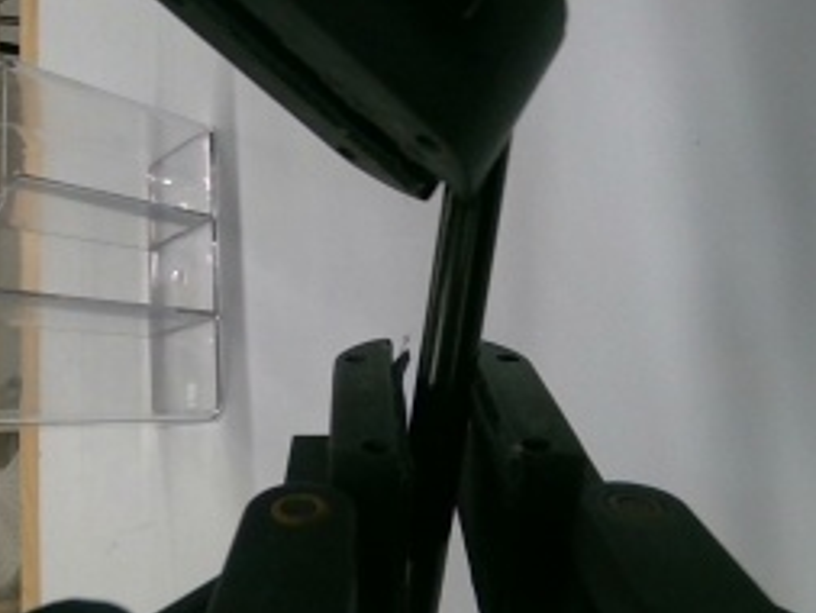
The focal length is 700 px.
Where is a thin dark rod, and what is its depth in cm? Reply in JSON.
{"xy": [459, 295], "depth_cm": 8.0}
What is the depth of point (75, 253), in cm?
24.9
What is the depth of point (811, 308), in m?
0.14
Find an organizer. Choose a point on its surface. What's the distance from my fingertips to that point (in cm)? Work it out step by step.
Where the fingertips would meet: at (412, 403), depth ≈ 11.4 cm
Organizer: at (62, 227), depth ≈ 24.7 cm
Forward = object depth - fingertip depth = 24.7 - 11.4 = 13.3 cm
Right of the fingertips ≈ -11.2 cm
Down from the fingertips ≈ -5.3 cm
Total distance = √(forward² + right² + down²) = √(13.3² + (-11.2)² + (-5.3)²) = 18.2 cm
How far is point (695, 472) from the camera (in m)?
0.15
